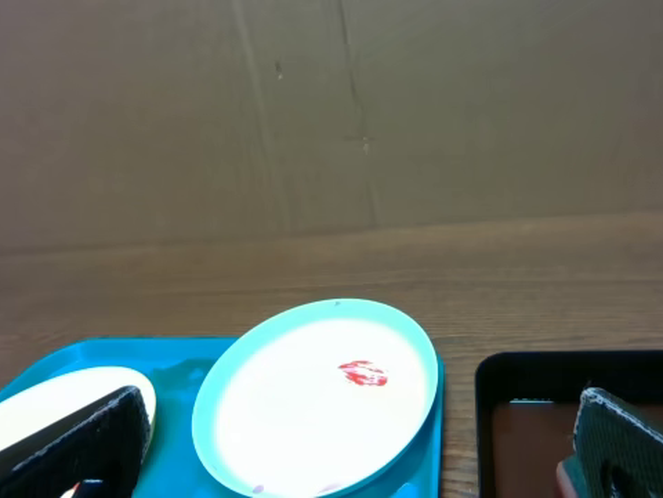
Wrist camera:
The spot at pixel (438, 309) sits 0.44 meters from the camera.
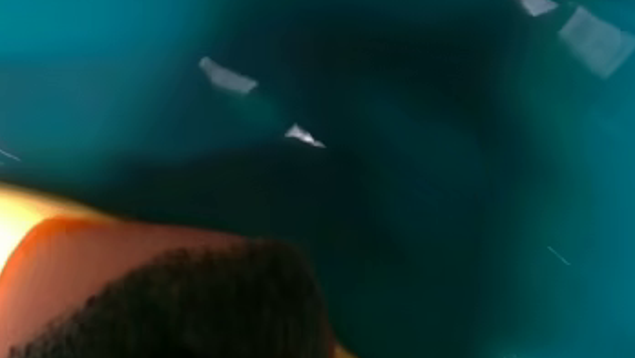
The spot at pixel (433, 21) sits 0.09 meters from the camera.
